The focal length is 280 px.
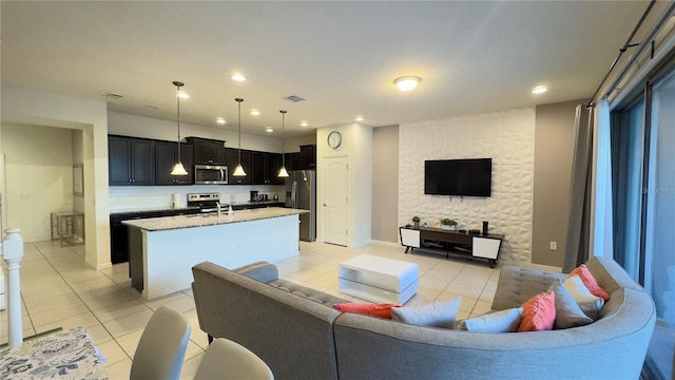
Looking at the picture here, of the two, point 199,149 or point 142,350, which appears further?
point 199,149

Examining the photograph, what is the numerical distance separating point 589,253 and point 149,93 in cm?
611

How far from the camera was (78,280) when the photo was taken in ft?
13.0

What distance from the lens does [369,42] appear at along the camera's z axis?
2.48 m

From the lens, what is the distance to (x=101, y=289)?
3.64 meters

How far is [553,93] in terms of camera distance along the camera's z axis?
12.8 ft

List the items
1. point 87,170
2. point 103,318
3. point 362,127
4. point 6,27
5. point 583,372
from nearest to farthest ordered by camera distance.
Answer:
point 583,372, point 6,27, point 103,318, point 87,170, point 362,127

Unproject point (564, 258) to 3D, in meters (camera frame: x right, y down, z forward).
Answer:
(3.12, 0.93, 3.90)

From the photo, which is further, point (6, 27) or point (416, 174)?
point (416, 174)

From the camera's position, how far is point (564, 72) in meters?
3.12

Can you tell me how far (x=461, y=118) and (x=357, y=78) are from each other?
2819 mm

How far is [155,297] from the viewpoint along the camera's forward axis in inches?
135

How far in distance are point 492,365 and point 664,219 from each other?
2303 mm

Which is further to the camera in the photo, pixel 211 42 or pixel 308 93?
pixel 308 93

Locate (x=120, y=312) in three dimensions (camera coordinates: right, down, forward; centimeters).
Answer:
(-231, 131, 303)

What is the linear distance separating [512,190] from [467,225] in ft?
3.13

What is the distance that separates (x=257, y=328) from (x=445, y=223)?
14.2 ft

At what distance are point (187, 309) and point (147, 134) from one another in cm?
404

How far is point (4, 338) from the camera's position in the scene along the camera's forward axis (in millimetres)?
2520

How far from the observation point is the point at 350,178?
6.08 metres

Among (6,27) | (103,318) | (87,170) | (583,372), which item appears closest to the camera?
(583,372)

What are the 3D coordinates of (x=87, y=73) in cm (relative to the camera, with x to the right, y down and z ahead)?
(-279, -130, 317)

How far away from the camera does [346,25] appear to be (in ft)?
7.27
